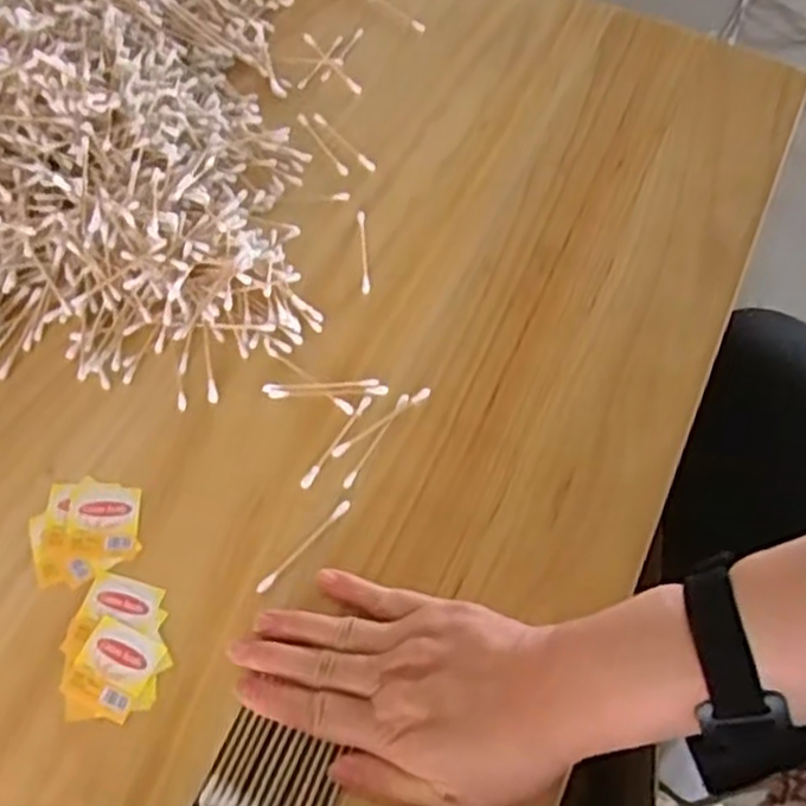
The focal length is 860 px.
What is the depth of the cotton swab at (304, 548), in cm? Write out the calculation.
Edge pixels: (350, 500), (256, 593)
Actual size ≈ 7.5 cm
Size in pixels = sqrt((350 - 256)^2 + (593 - 500)^2) = 132 px
Depth = focal length * actual size / size in pixels = 860 * 7.5 / 132 = 48.9 cm
